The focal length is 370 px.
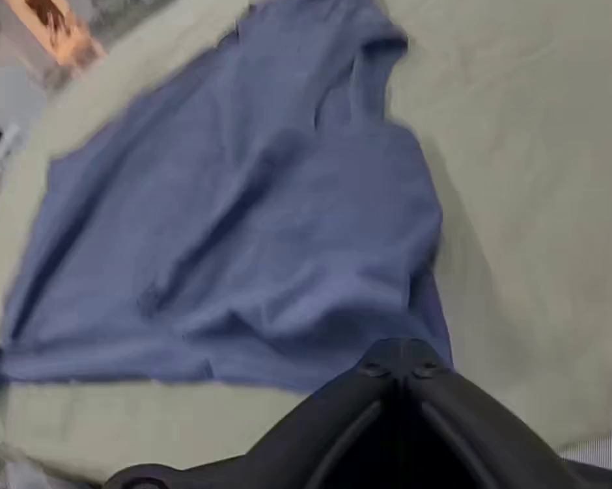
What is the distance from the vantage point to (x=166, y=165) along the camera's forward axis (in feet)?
1.262

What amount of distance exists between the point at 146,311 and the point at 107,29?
247.76 inches

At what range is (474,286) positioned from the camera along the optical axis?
181 millimetres

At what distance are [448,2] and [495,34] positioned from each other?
9.1 cm

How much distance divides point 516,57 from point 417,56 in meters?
0.091

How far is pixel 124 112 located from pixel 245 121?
1.096 feet

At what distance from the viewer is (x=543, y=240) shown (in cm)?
17.0

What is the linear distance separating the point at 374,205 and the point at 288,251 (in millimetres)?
62

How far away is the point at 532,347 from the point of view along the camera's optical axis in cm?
15.2

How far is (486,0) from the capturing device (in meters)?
0.289

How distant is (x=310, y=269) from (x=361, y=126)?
12.1 cm

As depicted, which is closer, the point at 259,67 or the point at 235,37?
the point at 259,67

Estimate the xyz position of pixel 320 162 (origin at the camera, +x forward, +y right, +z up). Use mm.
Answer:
(267, 10, 59)

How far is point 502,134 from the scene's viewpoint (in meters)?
0.212

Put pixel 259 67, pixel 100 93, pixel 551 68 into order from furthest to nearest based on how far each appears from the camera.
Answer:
pixel 100 93 > pixel 259 67 > pixel 551 68

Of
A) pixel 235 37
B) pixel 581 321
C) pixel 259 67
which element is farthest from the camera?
pixel 235 37

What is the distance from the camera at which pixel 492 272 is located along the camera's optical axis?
0.179 m

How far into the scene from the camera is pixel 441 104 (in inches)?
9.81

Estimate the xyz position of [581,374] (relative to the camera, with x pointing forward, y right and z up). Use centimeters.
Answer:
(13.5, 12.3, -6.7)

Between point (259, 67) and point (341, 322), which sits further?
point (259, 67)

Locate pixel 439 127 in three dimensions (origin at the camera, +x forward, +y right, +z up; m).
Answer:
(0.240, 0.093, 0.083)

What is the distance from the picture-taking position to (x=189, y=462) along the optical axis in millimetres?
217

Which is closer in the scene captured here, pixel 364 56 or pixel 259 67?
pixel 364 56
